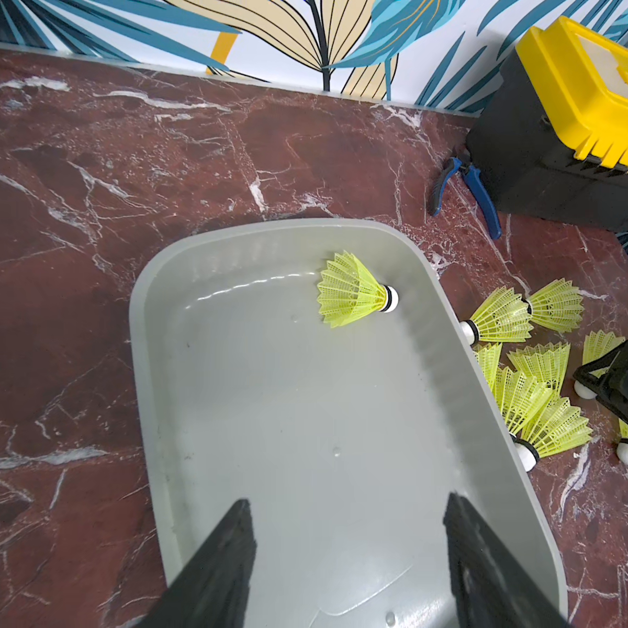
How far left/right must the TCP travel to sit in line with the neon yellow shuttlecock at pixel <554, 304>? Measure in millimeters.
Around 254 millimeters to the right.

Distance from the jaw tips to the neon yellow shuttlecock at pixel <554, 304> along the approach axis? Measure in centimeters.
The neon yellow shuttlecock at pixel <554, 304> is 33.0 centimeters ahead.

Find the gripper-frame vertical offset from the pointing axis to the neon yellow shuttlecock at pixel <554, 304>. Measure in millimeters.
The TCP, moving up or down in gripper coordinates to center on the neon yellow shuttlecock at pixel <554, 304>, needs to go 99 millimeters down.

